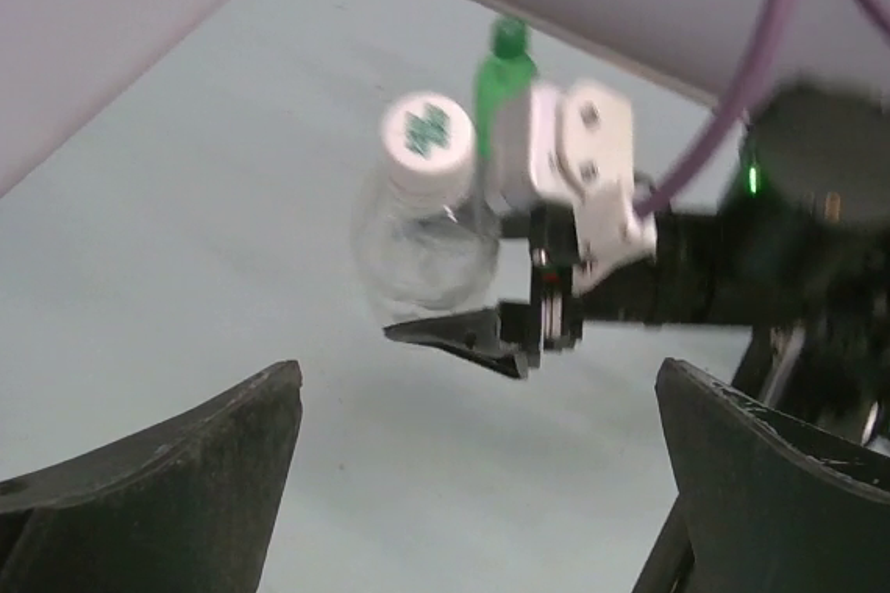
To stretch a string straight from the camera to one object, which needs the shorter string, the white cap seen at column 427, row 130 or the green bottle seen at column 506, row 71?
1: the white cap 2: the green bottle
1

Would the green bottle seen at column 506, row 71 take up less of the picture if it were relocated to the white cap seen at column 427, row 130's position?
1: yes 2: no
2

